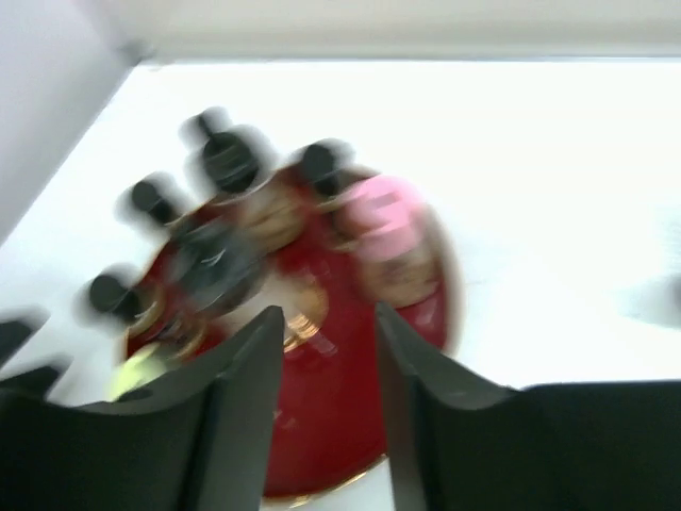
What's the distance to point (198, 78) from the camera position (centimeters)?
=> Looks like 59.6 centimeters.
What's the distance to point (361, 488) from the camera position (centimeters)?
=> Looks like 29.6 centimeters.
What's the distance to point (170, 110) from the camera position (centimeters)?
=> Looks like 57.5 centimeters.
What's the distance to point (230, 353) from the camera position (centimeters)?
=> Looks like 9.8 centimeters.
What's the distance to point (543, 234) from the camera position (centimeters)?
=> Looks like 35.1 centimeters.
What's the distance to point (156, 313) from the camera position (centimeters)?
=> Looks like 32.5 centimeters.
